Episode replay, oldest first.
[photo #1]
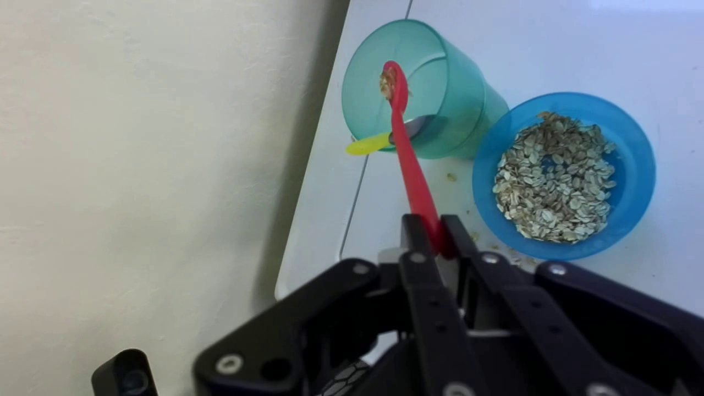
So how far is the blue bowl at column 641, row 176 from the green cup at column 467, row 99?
roughly 13.3 centimeters
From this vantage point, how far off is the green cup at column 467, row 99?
roughly 26.3 centimeters
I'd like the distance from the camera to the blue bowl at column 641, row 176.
roughly 27.6 centimeters
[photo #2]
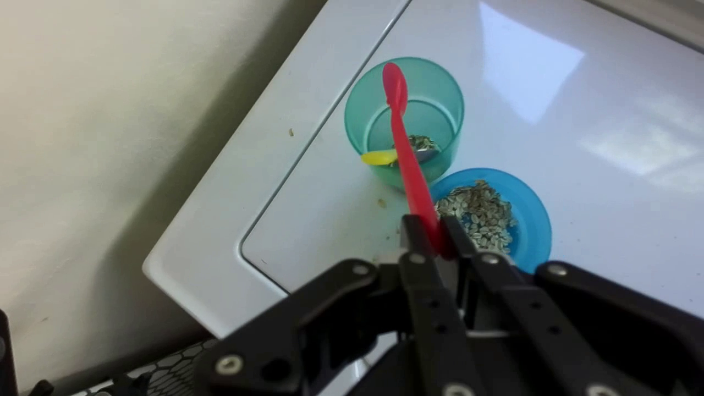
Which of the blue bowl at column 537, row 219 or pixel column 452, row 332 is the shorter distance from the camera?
pixel column 452, row 332
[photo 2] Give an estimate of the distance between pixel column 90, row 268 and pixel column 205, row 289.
roughly 16.9 centimeters
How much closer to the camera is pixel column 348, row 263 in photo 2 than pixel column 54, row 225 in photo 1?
25.4 centimeters
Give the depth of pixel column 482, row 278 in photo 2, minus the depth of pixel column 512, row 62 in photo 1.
-24.0 centimeters
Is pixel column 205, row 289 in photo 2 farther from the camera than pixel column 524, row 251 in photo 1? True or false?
true
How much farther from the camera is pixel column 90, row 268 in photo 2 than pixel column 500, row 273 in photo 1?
38.1 centimeters
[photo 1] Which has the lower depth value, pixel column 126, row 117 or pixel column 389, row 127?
pixel column 389, row 127
